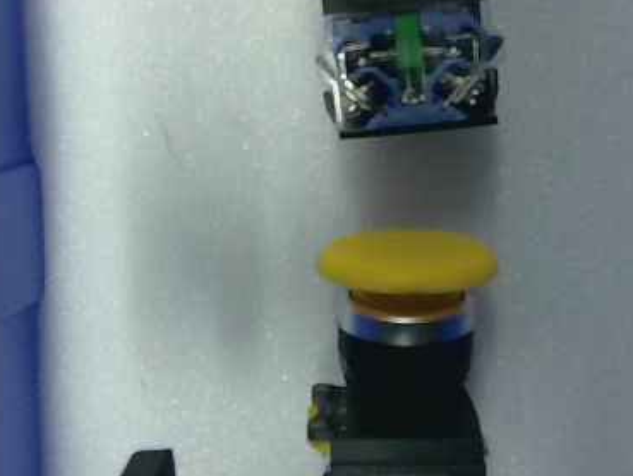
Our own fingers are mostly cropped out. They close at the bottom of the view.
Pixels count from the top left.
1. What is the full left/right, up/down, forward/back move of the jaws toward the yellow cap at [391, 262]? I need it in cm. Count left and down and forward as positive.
[+0.7, -3.9, +1.4]
